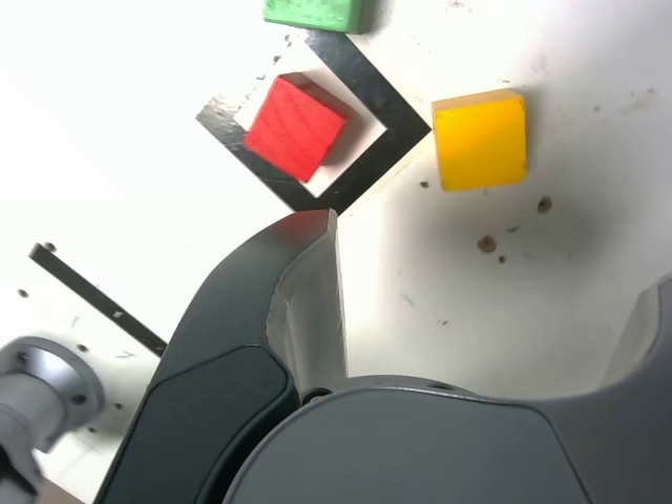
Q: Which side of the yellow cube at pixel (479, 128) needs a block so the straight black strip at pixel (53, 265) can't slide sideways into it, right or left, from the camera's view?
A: Left
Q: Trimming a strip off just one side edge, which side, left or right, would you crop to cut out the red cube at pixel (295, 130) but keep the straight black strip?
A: Right
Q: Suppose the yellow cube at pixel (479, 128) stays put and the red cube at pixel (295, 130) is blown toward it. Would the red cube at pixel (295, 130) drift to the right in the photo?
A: Yes
